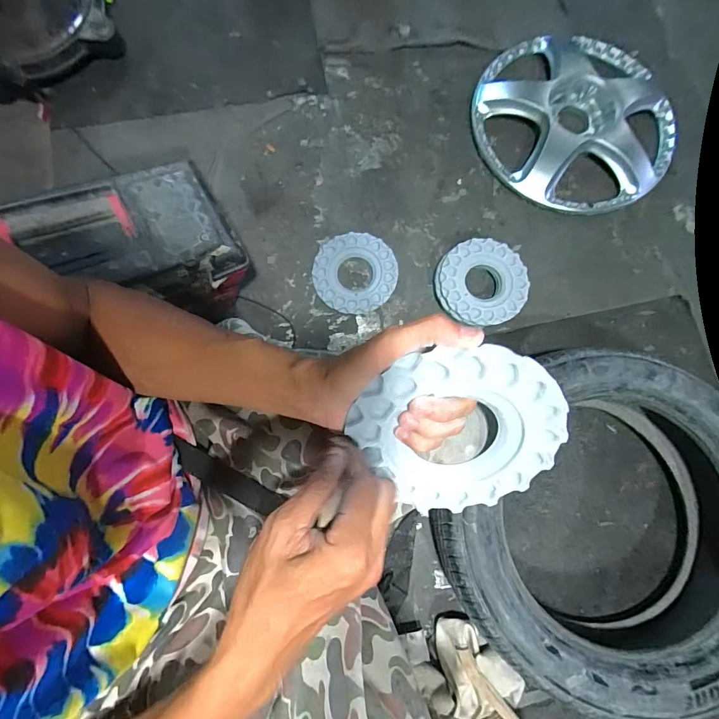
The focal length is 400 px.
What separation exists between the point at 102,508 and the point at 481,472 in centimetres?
29.4

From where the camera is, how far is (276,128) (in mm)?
873

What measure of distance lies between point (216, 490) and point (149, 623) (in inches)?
4.36

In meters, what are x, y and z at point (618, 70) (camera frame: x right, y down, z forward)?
(0.580, -0.648, 0.900)

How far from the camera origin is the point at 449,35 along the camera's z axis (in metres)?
0.925

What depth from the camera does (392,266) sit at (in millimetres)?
799

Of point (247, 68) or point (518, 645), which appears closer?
point (518, 645)

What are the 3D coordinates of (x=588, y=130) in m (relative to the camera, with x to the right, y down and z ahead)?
(0.495, -0.495, 0.866)

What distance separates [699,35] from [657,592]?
1244mm

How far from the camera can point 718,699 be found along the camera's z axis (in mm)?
520

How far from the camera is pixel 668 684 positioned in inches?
20.75

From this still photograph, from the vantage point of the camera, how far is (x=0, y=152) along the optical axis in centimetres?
86.4

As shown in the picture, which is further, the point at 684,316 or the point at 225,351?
the point at 684,316

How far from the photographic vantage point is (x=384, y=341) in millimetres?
272

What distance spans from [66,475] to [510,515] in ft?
2.275

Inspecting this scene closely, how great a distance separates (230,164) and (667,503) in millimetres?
1091

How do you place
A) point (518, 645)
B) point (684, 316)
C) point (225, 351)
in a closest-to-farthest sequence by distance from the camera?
point (225, 351) < point (518, 645) < point (684, 316)

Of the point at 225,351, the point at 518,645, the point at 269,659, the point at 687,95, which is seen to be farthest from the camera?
the point at 687,95

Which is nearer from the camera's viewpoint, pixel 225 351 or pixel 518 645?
pixel 225 351

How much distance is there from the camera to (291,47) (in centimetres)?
97.7

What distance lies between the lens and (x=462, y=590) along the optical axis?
22.27 inches

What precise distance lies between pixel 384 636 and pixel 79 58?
123.4 cm

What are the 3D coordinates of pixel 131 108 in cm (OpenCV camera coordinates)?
(-51.9, -57.1, 91.3)
